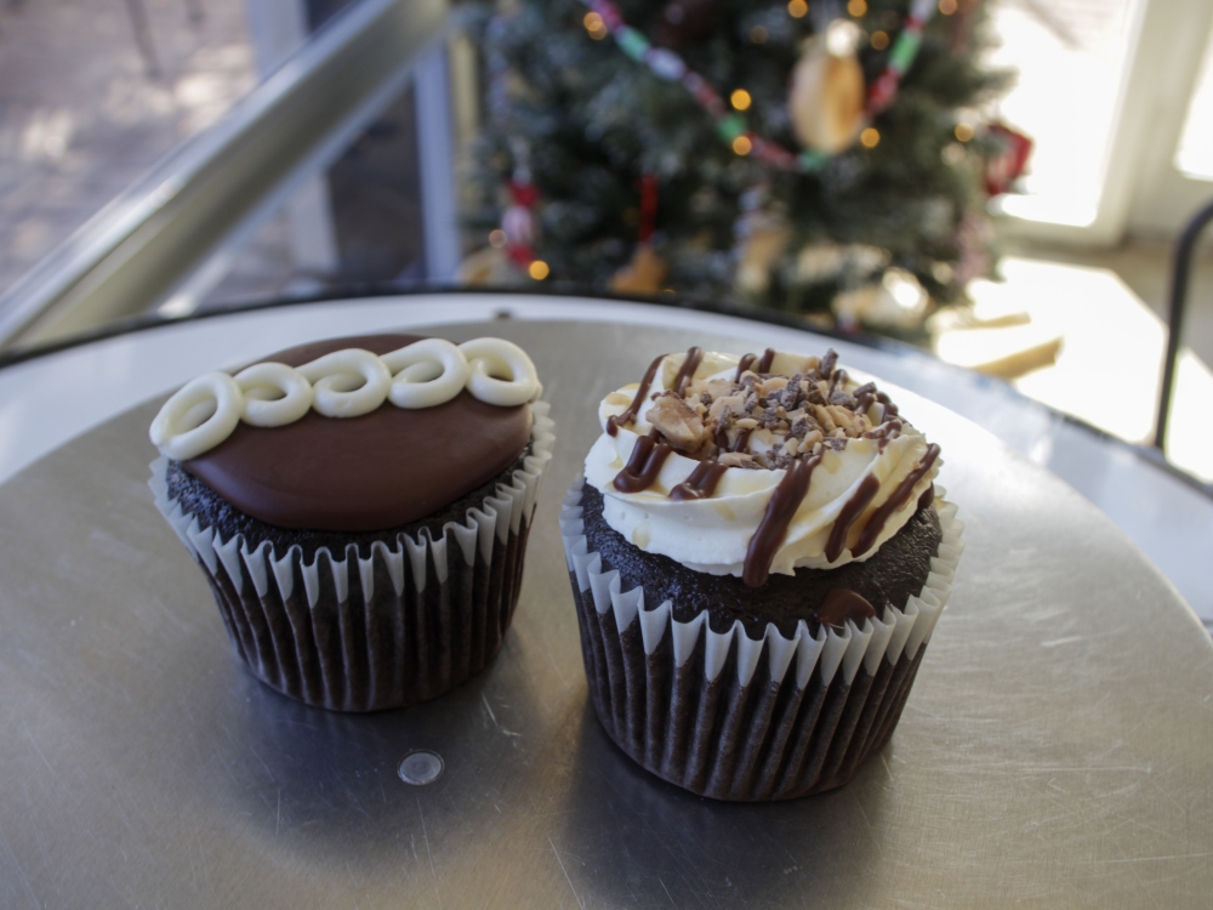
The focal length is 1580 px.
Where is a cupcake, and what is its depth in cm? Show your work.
Location: (755, 570)
Edge pixels: (747, 800), (766, 352)
Size in pixels = √((766 - 747)² + (800 - 352)²) = 448 px
Real size ≈ 8.0 cm
Depth = focal length × real size / size in pixels = 1580 × 8.0 / 448 = 28.2 cm
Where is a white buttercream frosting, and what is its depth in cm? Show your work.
Location: (751, 487)
Edge pixels: (586, 479), (926, 489)
Size in pixels = √((926 - 586)² + (489 - 479)²) = 340 px
Real size ≈ 5.9 cm
Depth = focal length × real size / size in pixels = 1580 × 5.9 / 340 = 27.4 cm
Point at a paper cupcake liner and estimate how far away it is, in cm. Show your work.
Location: (374, 598)
Edge pixels: (225, 620), (519, 573)
Size in pixels = √((519 - 225)² + (620 - 573)²) = 298 px
Real size ≈ 5.7 cm
Depth = focal length × real size / size in pixels = 1580 × 5.7 / 298 = 30.2 cm
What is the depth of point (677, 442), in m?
0.279
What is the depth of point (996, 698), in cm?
31.2
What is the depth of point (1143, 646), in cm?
32.0
